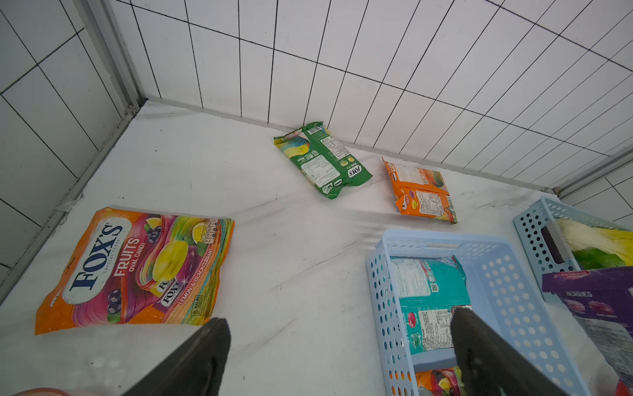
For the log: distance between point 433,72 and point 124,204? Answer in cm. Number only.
55.2
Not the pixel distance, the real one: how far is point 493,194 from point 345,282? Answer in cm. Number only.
50.8
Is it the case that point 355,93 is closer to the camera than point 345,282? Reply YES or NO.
NO.
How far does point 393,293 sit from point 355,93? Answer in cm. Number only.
35.5
